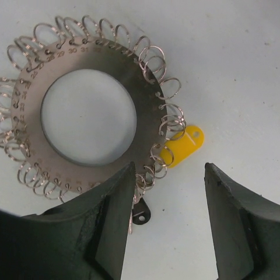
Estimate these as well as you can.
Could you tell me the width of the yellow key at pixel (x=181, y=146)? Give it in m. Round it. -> around 0.02 m
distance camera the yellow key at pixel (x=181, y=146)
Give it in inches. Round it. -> around 8 in
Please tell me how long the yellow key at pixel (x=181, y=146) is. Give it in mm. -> around 44 mm
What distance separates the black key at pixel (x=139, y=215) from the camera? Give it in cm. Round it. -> around 22 cm
